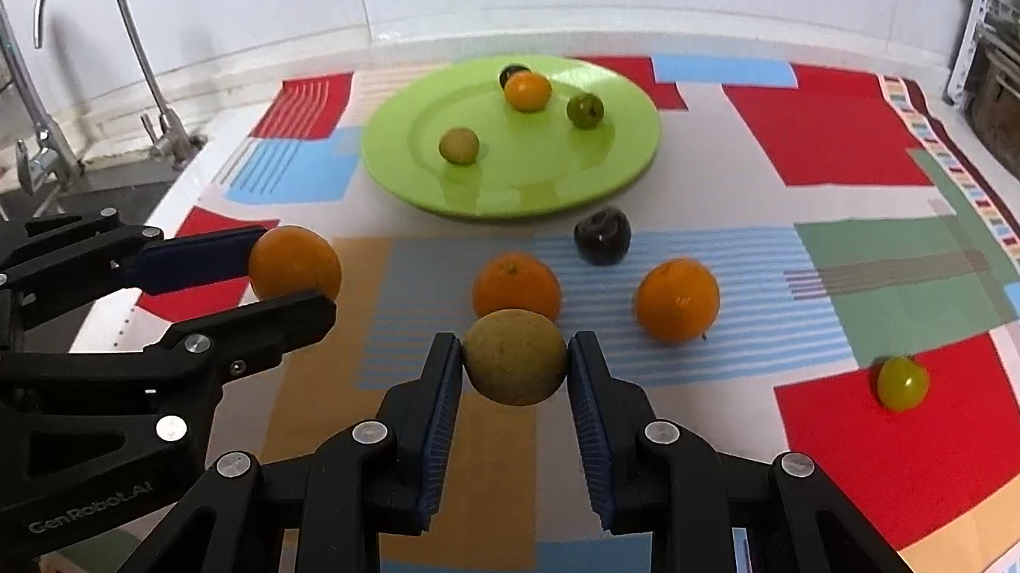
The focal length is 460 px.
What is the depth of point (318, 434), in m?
0.181
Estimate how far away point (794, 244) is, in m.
0.246
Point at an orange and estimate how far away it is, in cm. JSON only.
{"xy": [676, 302], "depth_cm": 18.9}
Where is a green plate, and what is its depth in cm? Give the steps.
Position in the image: (538, 164)
Edges: (362, 143), (660, 130)
Size in the image = √((660 - 362)² + (143 - 130)²) = 298 px
Physical size ≈ 21.4 cm
Depth = focal length · physical size / size in the image = 460 · 21.4 / 298 = 33.0 cm
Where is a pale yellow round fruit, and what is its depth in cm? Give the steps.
Position in the image: (517, 360)
Edges: (511, 309), (520, 405)
Size in the image = √((520 - 511)² + (405 - 309)²) = 96 px
Physical size ≈ 2.4 cm
Depth = focal length · physical size / size in the image = 460 · 2.4 / 96 = 11.5 cm
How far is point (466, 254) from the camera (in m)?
0.260
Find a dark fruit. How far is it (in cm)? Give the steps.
Position in the image: (605, 235)
Edges: (578, 251), (629, 226)
Size in the image = √((629 - 578)² + (251 - 226)²) = 57 px
Physical size ≈ 3.0 cm
Depth = focal length · physical size / size in the image = 460 · 3.0 / 57 = 24.2 cm
